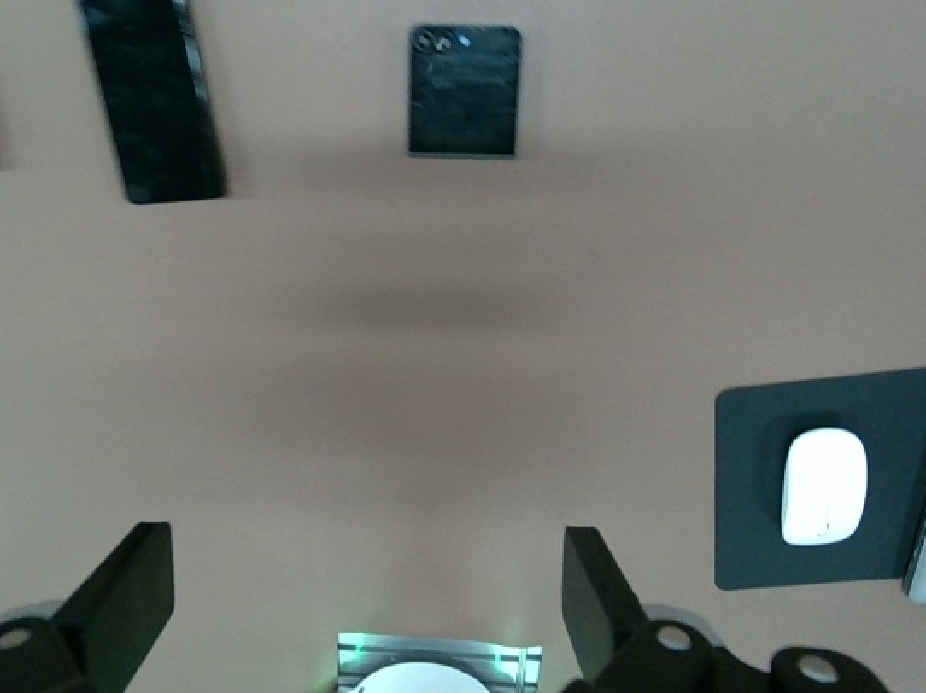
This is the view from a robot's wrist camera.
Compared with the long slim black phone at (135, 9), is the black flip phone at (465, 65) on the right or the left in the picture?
right
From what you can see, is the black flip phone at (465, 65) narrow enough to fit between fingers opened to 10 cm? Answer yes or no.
yes
